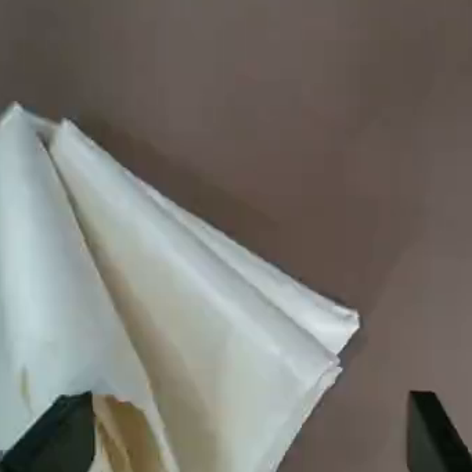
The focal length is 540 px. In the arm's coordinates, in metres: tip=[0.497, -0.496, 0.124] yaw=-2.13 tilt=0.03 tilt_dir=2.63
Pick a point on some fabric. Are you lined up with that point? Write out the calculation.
Fabric: at (78, 283)
Where the gripper would land: (263, 330)
Gap right in the picture ≈ -0.065 m
Gap up in the picture ≈ 0.024 m
Picture right, in the arm's axes = (cos(yaw), sin(yaw)) = (cos(-2.13), sin(-2.13)) = (-0.531, -0.848)
Picture up, in the arm's axes = (-sin(yaw), cos(yaw)) = (0.848, -0.531)
Move = gap right × picture right + gap up × picture up = -0.065 × (-0.531, -0.848) + 0.024 × (0.848, -0.531) = (0.055, 0.042) m
Goal = tip + move = (0.497, -0.496) + (0.055, 0.042) = (0.552, -0.454) m
Distance to move = √(0.055² + 0.042²) = 0.069 m
Lined up (within 0.02 m)? 0.069 ≥ 0.02, so no
